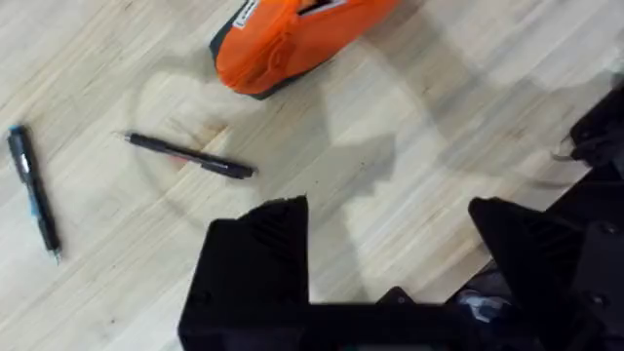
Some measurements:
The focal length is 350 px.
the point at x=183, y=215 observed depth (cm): 39.3
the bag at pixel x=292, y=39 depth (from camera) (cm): 29.7
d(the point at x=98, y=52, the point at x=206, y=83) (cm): 10.4
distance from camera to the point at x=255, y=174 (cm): 39.9
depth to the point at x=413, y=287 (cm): 46.5
